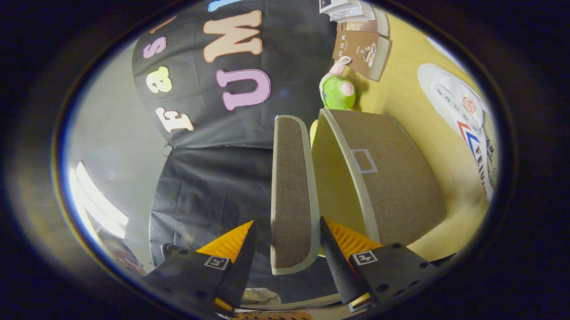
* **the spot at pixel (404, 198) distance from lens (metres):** 0.124
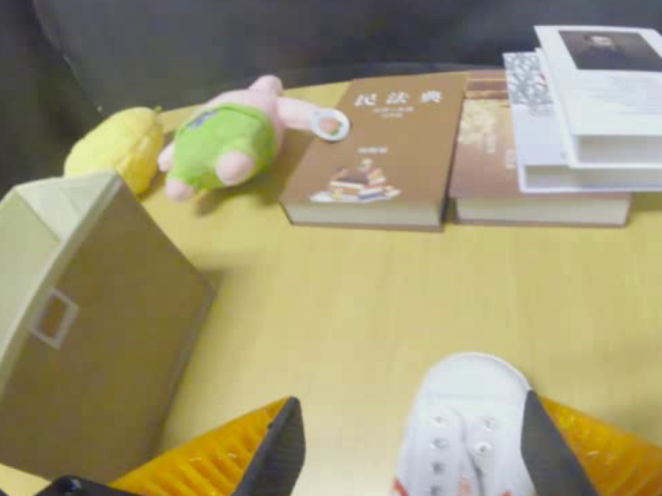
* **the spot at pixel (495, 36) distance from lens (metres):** 0.636
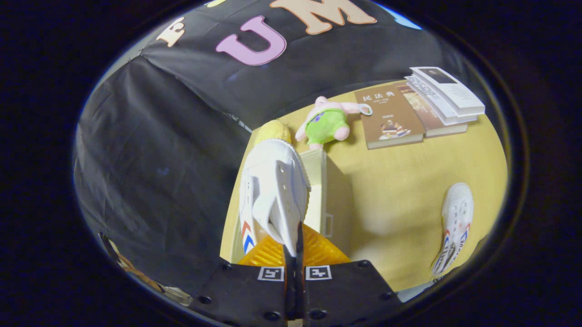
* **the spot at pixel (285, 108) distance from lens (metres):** 0.806
